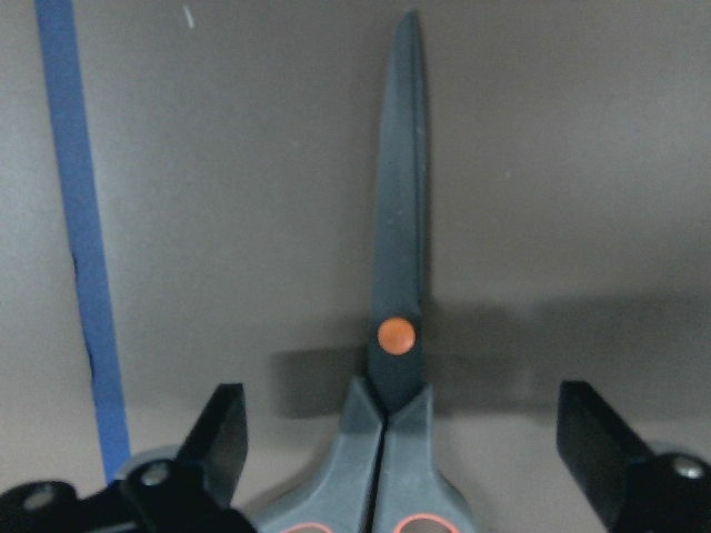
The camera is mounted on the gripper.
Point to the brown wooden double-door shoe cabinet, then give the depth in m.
No brown wooden double-door shoe cabinet in view, so I can't say.
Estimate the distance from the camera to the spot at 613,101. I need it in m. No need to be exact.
0.13 m
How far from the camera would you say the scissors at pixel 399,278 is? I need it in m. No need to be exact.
0.14 m
